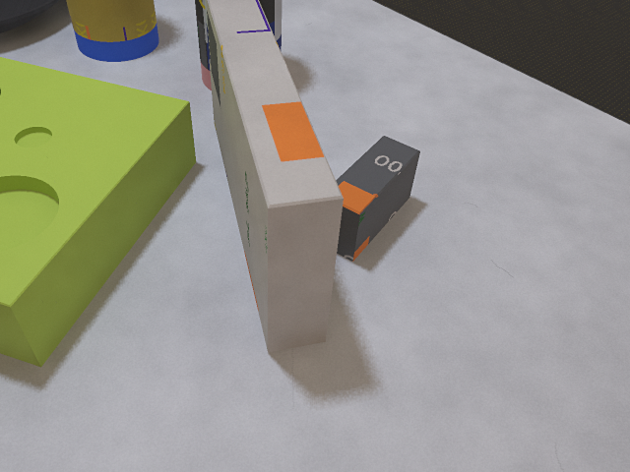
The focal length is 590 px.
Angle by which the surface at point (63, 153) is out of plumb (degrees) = 90°
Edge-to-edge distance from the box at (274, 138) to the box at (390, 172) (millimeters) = 11 millimetres
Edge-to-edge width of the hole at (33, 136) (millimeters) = 17 millimetres
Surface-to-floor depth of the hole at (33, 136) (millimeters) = 3 millimetres
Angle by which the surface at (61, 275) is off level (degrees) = 90°
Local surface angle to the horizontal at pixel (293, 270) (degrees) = 90°
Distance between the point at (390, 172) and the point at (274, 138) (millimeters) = 90 millimetres
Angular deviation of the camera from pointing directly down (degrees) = 44°
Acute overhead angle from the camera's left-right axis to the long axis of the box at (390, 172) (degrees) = 56°
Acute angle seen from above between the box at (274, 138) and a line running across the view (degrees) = 76°
